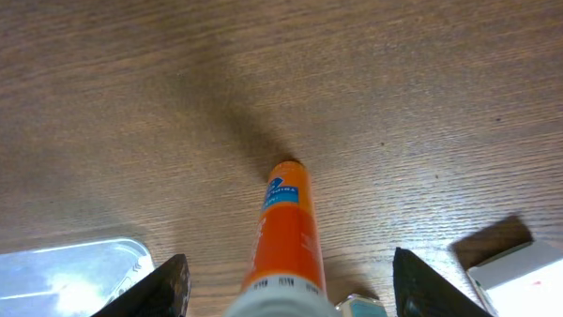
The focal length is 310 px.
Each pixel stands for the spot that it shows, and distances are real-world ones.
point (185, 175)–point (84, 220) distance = 9 centimeters
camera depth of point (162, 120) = 20 centimeters
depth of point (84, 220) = 22 centimeters
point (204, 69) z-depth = 19 centimeters
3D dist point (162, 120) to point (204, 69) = 4 centimeters
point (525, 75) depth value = 18 centimeters
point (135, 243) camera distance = 22 centimeters
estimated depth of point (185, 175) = 21 centimeters
